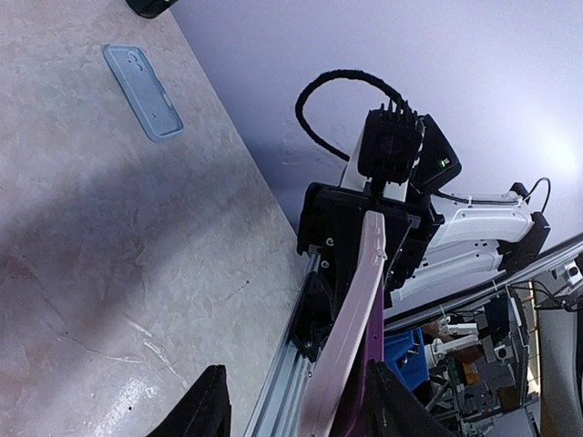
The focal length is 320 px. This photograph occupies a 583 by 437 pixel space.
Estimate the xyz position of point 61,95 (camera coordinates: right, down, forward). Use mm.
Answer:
(-230, -123, 246)

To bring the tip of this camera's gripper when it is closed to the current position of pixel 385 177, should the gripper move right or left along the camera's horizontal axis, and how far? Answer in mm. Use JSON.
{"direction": "right", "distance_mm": 60}

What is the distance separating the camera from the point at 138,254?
0.912 ft

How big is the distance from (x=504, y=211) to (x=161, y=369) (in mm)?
472

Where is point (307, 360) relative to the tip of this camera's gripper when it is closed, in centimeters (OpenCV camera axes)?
(2.2, 17.0, 37.5)

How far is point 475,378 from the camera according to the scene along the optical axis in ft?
10.212

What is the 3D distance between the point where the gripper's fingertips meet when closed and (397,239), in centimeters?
14.3

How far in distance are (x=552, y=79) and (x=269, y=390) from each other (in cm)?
77.1

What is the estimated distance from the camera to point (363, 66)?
0.577 m

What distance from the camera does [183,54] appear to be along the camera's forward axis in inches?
20.65

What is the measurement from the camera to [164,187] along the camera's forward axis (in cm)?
35.2

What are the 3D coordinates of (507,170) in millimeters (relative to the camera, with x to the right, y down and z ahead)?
(460, -104, 577)

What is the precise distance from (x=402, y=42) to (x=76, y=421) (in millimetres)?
719

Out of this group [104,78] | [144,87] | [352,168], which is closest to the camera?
[352,168]

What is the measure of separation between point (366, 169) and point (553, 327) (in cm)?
518.2

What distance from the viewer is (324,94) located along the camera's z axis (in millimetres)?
621

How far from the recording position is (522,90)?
0.505 meters

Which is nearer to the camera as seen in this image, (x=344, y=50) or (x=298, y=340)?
(x=298, y=340)

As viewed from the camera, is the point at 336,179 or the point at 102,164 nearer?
the point at 102,164

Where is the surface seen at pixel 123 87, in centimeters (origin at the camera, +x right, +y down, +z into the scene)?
(-20.9, -16.2, 33.7)

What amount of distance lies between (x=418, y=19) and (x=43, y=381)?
0.746m

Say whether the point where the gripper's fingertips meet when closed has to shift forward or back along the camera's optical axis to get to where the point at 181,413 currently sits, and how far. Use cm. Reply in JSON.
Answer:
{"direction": "back", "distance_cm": 3.0}

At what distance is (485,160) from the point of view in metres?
0.583

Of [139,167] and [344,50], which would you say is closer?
[139,167]

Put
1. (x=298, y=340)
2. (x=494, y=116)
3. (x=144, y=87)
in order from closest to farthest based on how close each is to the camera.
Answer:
(x=144, y=87) < (x=298, y=340) < (x=494, y=116)

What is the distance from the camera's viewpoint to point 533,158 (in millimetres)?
552

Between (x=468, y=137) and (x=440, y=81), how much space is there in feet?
0.414
